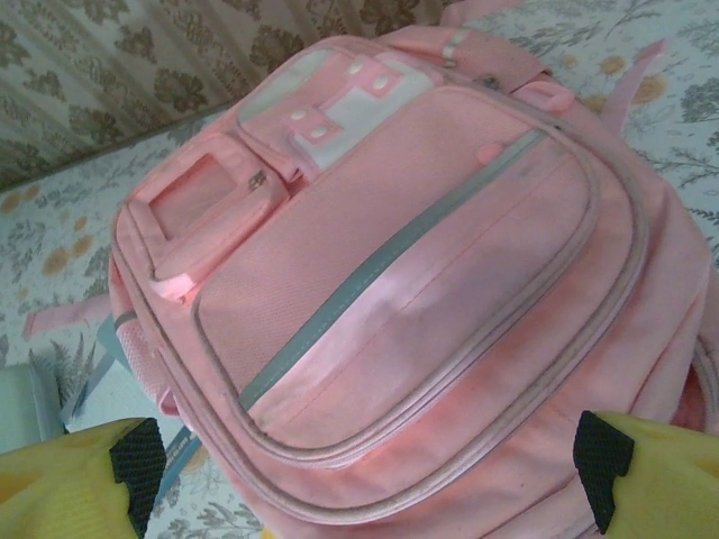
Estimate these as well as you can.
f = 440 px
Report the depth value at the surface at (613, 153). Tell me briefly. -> 9.0 inches, roughly.
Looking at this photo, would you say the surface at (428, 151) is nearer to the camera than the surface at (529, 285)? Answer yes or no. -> No
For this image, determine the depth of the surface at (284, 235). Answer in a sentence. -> The camera is 10.3 inches from the surface at (284, 235).
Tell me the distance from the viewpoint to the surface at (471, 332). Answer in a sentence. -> I'd estimate 7.9 inches.
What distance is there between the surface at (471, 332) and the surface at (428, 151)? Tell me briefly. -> About 4.1 inches apart.
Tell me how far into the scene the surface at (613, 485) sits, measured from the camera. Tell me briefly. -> 3.2 inches.
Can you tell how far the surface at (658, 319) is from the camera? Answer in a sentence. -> It's about 7.9 inches away.
